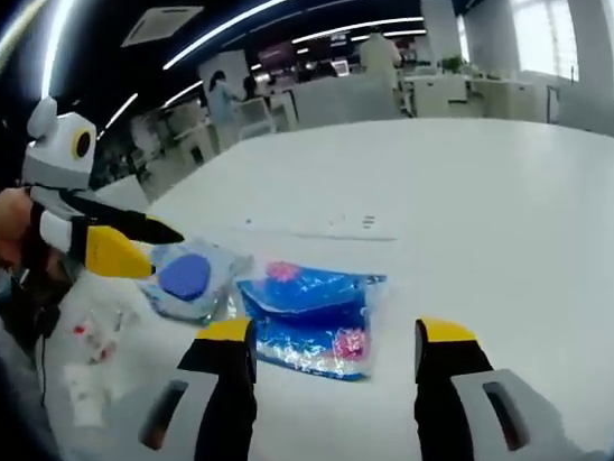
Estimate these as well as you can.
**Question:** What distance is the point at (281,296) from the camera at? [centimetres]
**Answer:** 22.8 centimetres

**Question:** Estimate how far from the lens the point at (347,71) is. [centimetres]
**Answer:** 263.1 centimetres

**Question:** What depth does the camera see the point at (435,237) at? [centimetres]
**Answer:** 24.8 centimetres

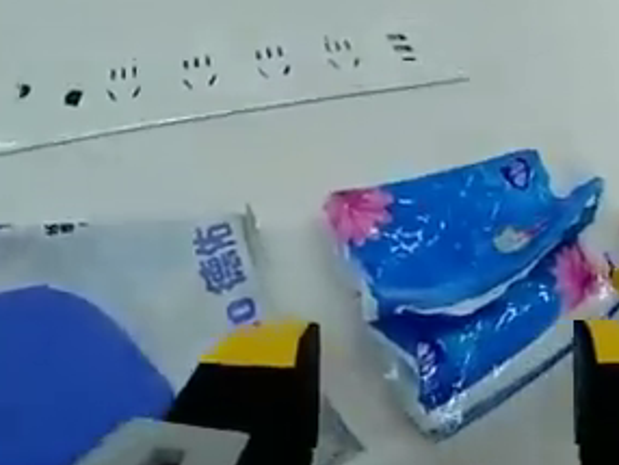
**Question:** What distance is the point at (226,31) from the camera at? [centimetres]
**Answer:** 24.8 centimetres

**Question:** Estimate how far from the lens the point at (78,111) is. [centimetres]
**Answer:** 21.0 centimetres

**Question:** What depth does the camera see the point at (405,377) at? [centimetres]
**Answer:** 16.3 centimetres

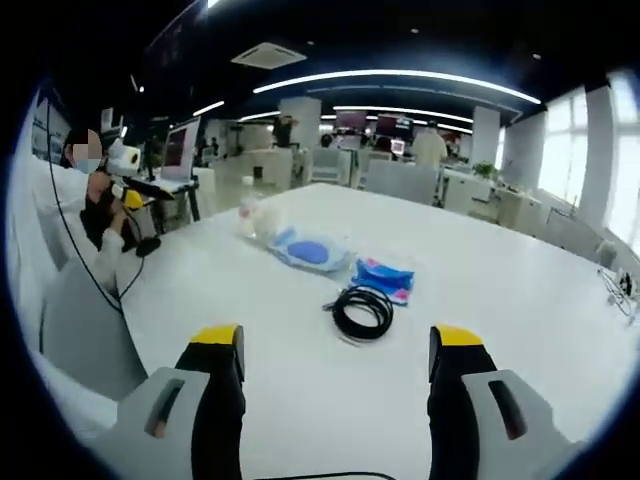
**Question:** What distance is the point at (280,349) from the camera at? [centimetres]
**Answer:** 27.8 centimetres

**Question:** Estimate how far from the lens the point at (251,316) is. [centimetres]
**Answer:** 33.3 centimetres

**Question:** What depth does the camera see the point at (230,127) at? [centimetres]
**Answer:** 475.8 centimetres

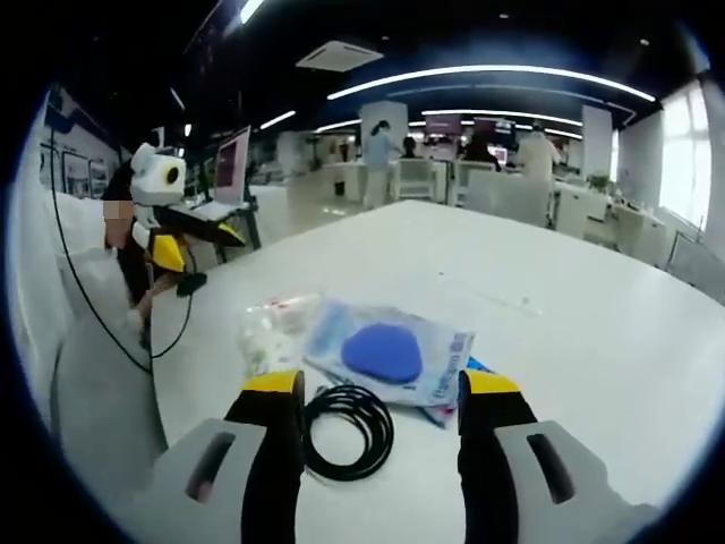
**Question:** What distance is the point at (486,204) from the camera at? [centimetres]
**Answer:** 109.9 centimetres

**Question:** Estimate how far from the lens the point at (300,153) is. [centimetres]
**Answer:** 486.5 centimetres

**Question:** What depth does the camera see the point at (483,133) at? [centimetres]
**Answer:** 272.9 centimetres

